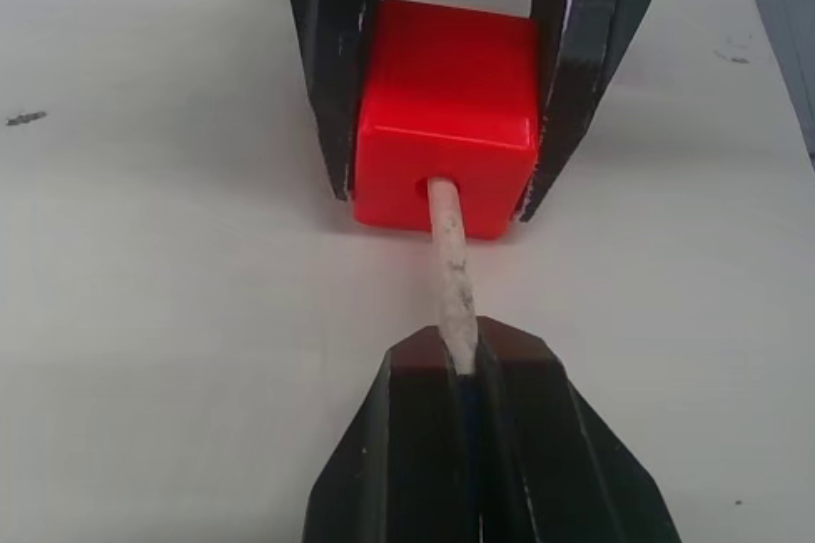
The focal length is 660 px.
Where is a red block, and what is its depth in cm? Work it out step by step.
Position in the image: (450, 99)
Edges: (362, 110), (537, 130)
Span in the image = sqrt((537 - 362)**2 + (130 - 110)**2) = 176 px
Real span ~ 2.8 cm
Distance = focal length * real span / span in the image = 660 * 2.8 / 176 = 10.5 cm
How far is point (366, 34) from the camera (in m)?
0.11
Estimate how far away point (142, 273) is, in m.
0.12
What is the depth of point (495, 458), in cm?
6.9
